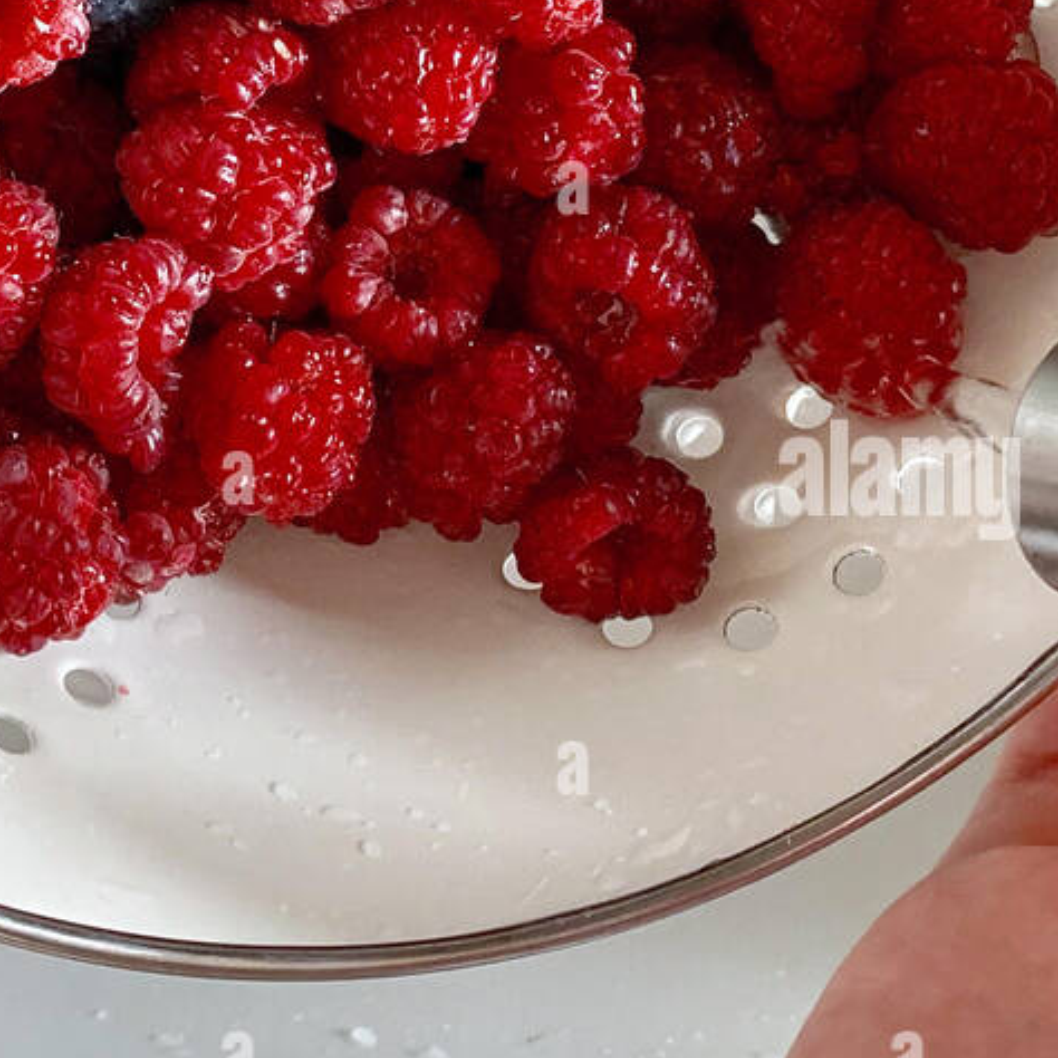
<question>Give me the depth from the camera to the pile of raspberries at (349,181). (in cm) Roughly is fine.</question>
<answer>Around 38 cm</answer>
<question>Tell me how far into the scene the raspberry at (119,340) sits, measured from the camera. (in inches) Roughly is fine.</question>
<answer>Around 14 in</answer>
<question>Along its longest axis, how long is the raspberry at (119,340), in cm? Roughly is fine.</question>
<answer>Around 2 cm</answer>
